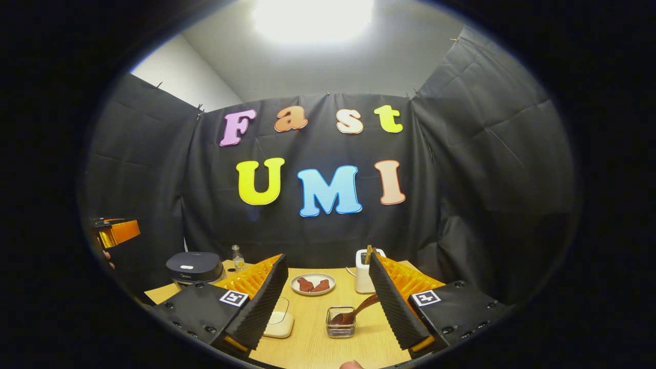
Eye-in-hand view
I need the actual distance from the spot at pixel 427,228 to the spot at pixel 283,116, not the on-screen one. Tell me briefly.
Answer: Approximately 126.8 cm.
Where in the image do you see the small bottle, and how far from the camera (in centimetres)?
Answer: 237,258, 68.1 cm
